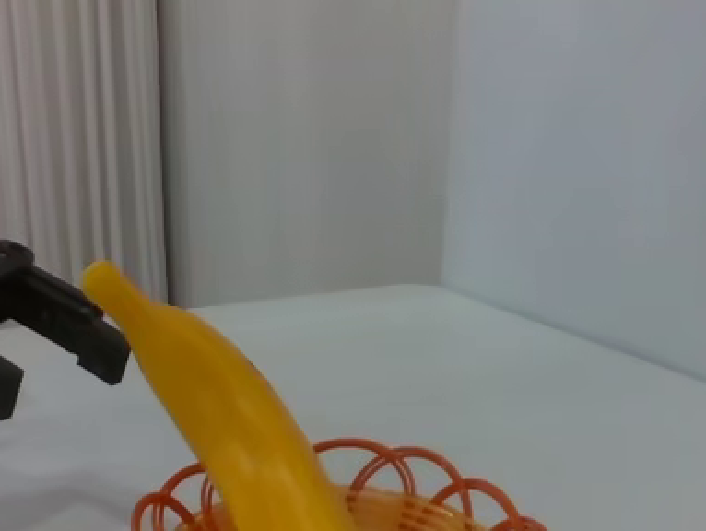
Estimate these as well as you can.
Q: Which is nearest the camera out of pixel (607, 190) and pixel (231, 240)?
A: pixel (607, 190)
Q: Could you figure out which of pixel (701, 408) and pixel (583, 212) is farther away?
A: pixel (583, 212)
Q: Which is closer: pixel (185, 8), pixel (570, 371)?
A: pixel (570, 371)
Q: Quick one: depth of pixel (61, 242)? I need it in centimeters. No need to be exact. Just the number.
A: 178
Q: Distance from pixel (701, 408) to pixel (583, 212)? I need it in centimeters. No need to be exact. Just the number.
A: 19
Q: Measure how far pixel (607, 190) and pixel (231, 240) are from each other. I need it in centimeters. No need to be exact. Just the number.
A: 99
